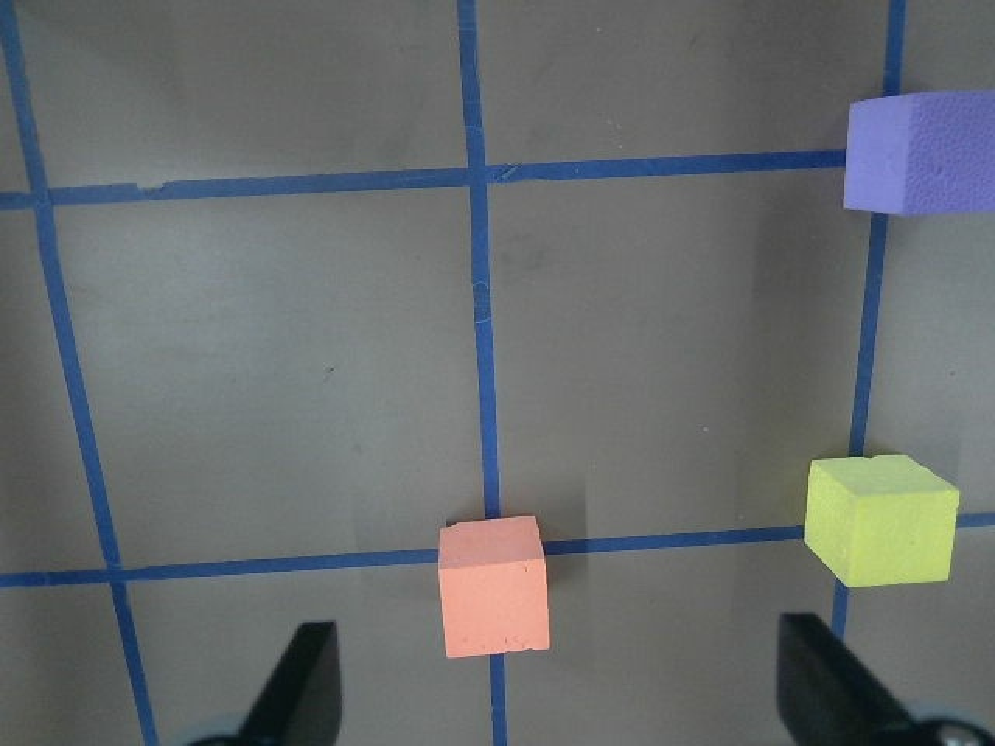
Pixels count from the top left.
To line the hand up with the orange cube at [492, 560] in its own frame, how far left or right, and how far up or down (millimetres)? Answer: Go 18 millimetres left and 76 millimetres down.
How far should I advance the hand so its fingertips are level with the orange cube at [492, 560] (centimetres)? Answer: 24.5 centimetres or so.
